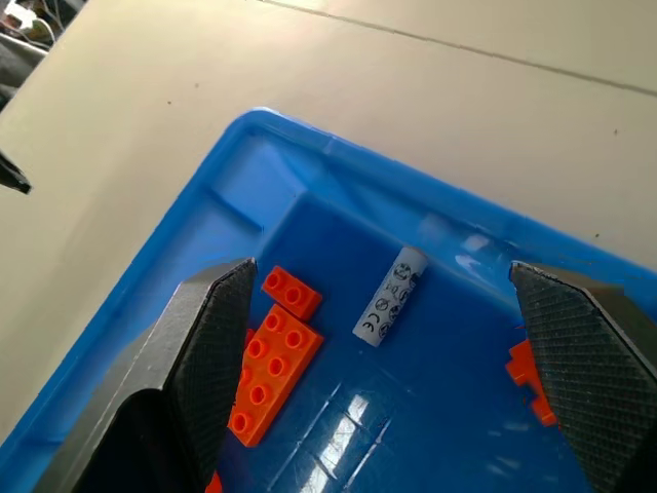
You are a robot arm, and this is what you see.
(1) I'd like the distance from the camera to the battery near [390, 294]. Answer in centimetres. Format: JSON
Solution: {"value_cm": 18.4}
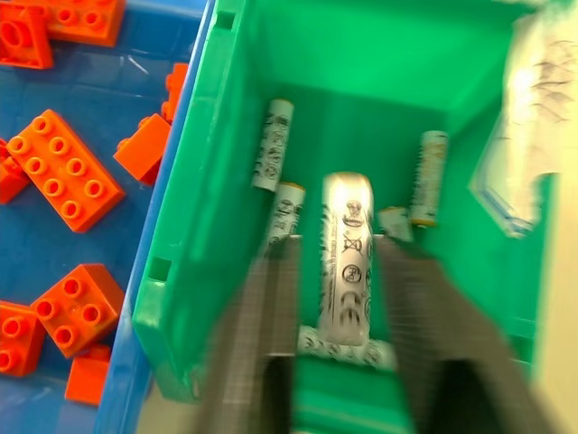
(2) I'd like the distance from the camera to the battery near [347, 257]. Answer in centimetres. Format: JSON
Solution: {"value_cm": 10.0}
